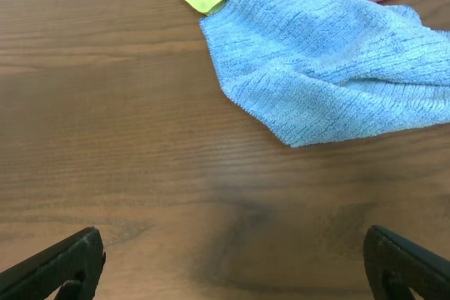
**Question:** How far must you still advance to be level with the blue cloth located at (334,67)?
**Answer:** Still 15.1 cm.

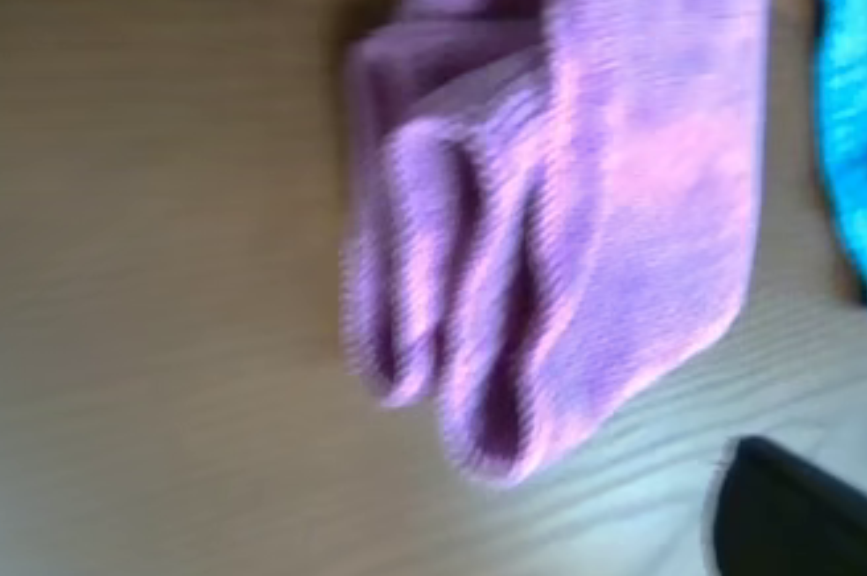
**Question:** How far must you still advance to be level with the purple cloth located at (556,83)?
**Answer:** Still 11.1 cm.

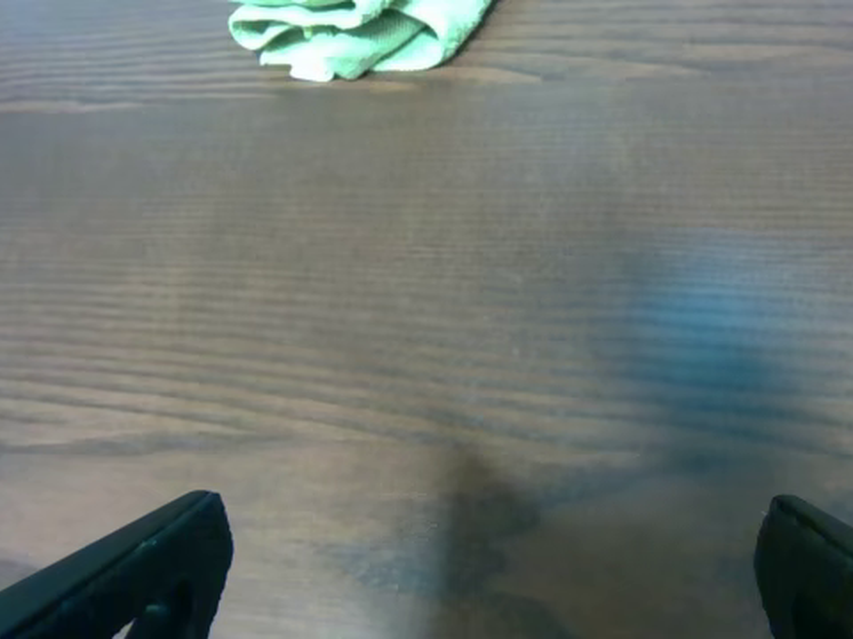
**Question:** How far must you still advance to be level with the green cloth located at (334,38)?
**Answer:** Still 24.7 cm.

